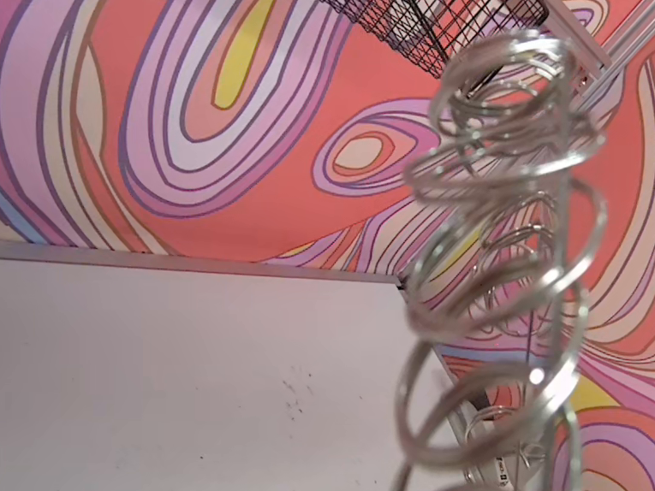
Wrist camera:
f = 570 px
1. i need the depth for point (187, 127)
63.8cm
2. From this vantage point, how far off is point (634, 292)?
73.8cm
3. depth from camera for point (162, 476)
52.4cm
4. is point (13, 380) behind point (217, 363) depth-wise
Nope
5. Where along the depth axis is point (223, 399), counting from the camera?
61.4cm
6. What's the depth of point (343, 76) in this frame?
67.2cm
7. How far from point (187, 127) is point (13, 380)?
26.3cm
